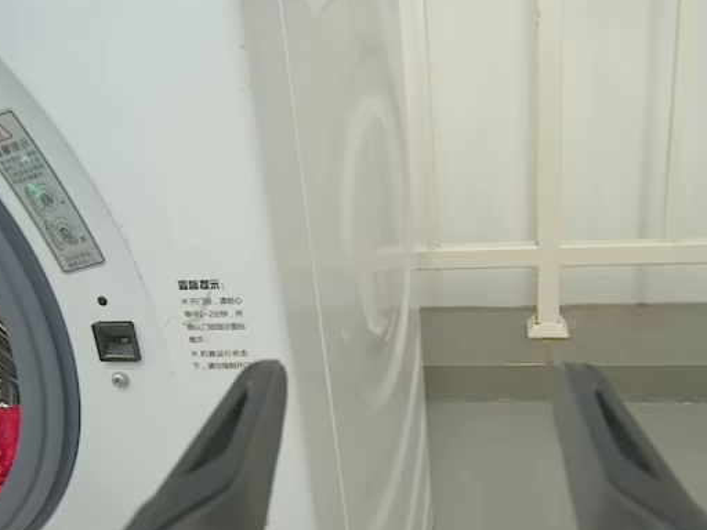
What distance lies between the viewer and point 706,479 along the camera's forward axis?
2.724ft

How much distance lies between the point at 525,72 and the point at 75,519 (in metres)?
0.88

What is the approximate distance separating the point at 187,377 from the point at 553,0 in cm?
82.0

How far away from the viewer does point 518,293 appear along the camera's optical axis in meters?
1.16

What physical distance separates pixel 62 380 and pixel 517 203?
33.62 inches

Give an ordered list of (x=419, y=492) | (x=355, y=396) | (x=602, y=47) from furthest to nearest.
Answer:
(x=602, y=47) > (x=419, y=492) > (x=355, y=396)

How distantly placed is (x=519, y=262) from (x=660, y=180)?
0.27 meters

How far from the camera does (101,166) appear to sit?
0.30m

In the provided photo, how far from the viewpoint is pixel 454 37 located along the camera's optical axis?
3.370ft

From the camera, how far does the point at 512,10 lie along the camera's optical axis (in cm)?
99.9

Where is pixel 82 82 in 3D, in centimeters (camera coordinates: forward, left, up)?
(28.6, 11.2, 7.6)

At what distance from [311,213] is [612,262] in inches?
32.90

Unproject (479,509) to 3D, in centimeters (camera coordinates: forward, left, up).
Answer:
(83.2, -15.8, -30.7)

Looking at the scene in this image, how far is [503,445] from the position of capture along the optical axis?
3.109 ft

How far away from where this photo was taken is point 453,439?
0.98 m

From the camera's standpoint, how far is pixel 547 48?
949mm

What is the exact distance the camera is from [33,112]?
0.31m

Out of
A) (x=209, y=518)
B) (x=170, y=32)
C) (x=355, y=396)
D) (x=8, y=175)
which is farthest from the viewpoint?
(x=355, y=396)

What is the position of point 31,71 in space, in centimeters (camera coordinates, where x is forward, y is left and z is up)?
(28.9, 13.5, 8.1)

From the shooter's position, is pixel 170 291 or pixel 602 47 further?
pixel 602 47

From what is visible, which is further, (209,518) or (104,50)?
(104,50)

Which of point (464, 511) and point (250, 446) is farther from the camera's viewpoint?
point (464, 511)

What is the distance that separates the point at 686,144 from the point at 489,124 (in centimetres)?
31.8
